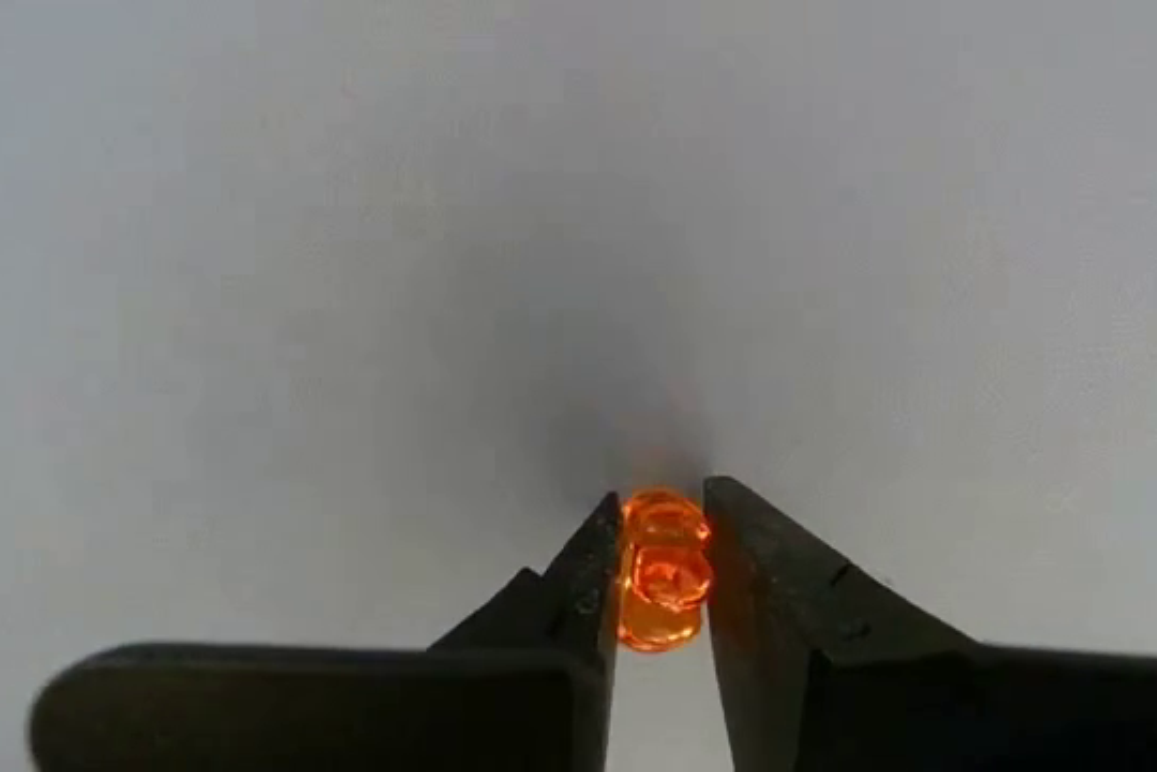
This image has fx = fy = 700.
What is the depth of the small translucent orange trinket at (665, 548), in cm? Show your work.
Actual span ≈ 2.4 cm
Opposite edges: (665, 487), (665, 650)
Span in pixels = 650 - 487 = 163 px
Distance = focal length * actual span / span in pixels = 700 * 2.4 / 163 = 10.3 cm
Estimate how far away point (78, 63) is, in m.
0.089
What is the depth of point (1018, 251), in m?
0.109
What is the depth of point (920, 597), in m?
0.130
